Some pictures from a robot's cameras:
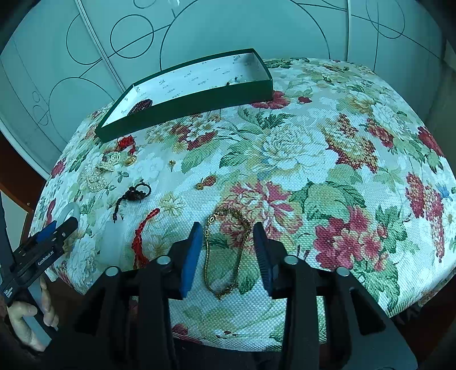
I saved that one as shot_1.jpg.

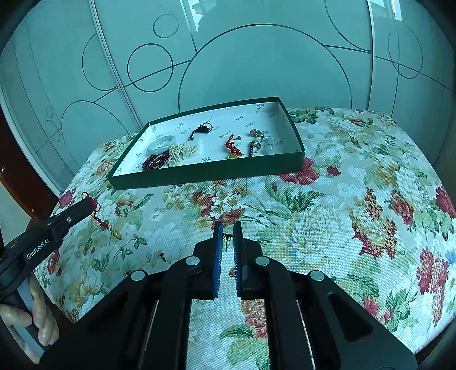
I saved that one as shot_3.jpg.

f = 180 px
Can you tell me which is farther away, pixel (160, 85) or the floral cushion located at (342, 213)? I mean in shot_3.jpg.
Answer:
pixel (160, 85)
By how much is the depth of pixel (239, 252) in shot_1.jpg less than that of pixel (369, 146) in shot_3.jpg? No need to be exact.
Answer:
0.10 meters
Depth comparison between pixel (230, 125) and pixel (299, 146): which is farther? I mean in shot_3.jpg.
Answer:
pixel (230, 125)
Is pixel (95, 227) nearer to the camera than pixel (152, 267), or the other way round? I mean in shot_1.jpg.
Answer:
pixel (152, 267)
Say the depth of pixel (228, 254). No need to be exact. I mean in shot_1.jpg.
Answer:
0.13 meters
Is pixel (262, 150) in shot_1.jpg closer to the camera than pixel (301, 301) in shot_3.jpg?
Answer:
no
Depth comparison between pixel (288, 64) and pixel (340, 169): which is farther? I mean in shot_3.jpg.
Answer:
pixel (288, 64)
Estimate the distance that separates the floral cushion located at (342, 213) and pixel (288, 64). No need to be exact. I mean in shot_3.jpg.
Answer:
0.36 meters
